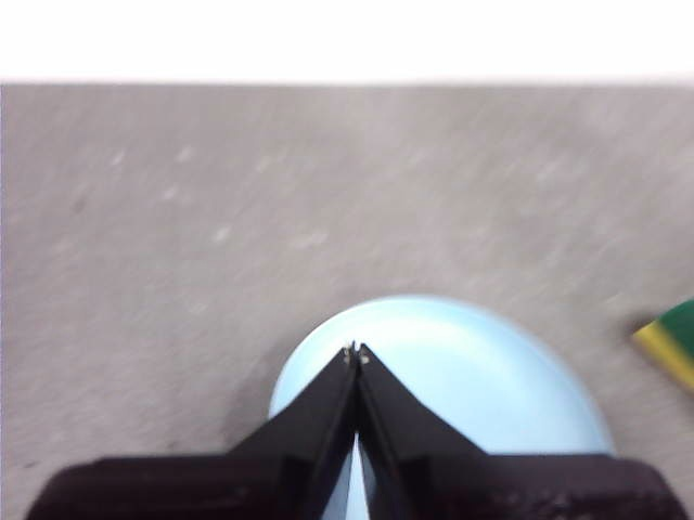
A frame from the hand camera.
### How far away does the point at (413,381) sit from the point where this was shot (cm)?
34.3 cm

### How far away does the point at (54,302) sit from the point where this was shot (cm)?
36.0 cm

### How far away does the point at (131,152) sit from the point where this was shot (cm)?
53.7 cm

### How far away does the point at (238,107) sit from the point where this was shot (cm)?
65.9 cm

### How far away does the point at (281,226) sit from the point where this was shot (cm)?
47.0 cm

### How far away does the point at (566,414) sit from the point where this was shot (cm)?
33.0 cm

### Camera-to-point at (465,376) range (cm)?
35.3 cm

